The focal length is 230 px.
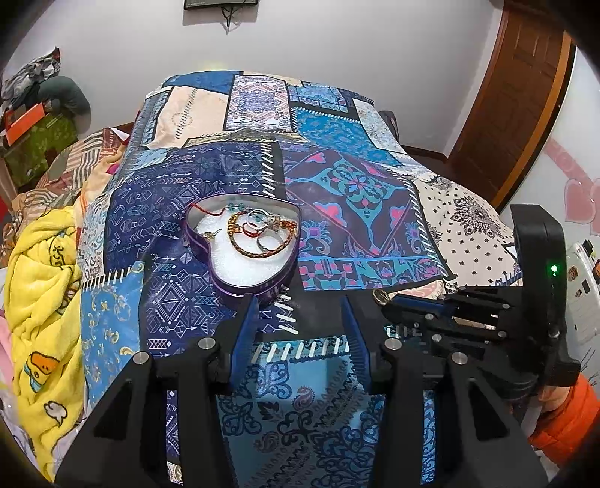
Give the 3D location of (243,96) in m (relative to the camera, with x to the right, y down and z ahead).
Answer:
(-0.163, -0.416, 0.551)

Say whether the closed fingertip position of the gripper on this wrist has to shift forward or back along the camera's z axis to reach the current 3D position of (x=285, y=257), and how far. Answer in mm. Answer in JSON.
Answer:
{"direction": "forward", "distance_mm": 37}

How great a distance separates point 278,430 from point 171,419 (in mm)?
71

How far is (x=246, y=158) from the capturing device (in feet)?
0.858

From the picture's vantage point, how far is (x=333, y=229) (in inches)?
9.48

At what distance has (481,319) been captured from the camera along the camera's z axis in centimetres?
14.1

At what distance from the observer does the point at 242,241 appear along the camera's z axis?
0.183 meters

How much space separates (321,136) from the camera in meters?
0.533

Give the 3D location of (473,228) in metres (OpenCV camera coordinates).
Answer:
(0.252, -0.019, 0.267)

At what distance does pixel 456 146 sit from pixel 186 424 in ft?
7.971

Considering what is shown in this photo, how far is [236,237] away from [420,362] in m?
0.160

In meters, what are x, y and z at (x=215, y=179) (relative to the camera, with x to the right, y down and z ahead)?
(-0.094, -0.069, 0.236)

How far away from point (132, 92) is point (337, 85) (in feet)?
4.342

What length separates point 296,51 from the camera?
101.7 cm

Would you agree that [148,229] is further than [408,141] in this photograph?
No

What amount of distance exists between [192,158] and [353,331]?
26.2 cm

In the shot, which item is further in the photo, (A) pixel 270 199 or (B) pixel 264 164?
(B) pixel 264 164

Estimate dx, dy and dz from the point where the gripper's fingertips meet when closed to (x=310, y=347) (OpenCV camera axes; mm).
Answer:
(7, 42, 25)

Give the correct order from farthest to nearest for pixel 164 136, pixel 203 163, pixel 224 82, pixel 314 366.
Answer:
1. pixel 224 82
2. pixel 164 136
3. pixel 203 163
4. pixel 314 366

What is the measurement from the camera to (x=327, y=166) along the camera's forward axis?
28.5 cm

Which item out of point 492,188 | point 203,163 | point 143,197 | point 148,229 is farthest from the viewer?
point 492,188

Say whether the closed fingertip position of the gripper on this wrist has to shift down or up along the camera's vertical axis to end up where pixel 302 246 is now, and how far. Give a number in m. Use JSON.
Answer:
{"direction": "up", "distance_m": 0.031}

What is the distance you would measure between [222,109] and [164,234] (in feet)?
1.541

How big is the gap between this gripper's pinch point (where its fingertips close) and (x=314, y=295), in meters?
0.058

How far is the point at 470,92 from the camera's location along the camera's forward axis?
1308 mm
